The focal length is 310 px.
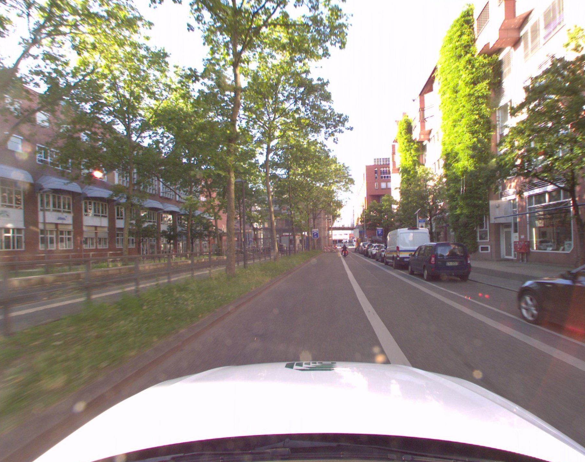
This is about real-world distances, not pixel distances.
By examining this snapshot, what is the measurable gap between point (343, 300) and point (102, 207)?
4289 cm

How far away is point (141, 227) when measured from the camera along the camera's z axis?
1603 inches

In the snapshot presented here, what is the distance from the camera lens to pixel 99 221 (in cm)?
3991

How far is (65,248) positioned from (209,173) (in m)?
32.7

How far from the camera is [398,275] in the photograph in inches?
582

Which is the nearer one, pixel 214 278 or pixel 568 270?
pixel 568 270

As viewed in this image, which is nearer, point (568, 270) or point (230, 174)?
point (568, 270)

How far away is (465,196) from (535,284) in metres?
21.1

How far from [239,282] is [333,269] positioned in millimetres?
8894

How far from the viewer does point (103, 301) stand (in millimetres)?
6104

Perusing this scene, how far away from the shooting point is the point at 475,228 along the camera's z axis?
24244mm

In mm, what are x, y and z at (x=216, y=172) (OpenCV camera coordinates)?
(-2765, -2100, 11797)

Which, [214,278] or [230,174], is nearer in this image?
[214,278]

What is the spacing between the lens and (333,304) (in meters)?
7.80

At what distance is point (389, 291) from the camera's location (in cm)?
970

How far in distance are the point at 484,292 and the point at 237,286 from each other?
7608 millimetres

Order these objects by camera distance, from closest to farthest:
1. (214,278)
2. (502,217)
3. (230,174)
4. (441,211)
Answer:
1. (214,278)
2. (230,174)
3. (502,217)
4. (441,211)

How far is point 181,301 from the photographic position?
23.7 ft

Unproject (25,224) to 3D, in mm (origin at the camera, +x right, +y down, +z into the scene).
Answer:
(-25628, -533, 31352)

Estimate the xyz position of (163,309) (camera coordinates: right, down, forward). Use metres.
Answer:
(-2.55, 1.54, 6.30)

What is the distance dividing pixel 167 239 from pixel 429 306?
182 feet

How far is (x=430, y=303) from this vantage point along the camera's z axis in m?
7.61

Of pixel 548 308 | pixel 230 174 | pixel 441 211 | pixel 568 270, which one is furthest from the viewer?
pixel 441 211
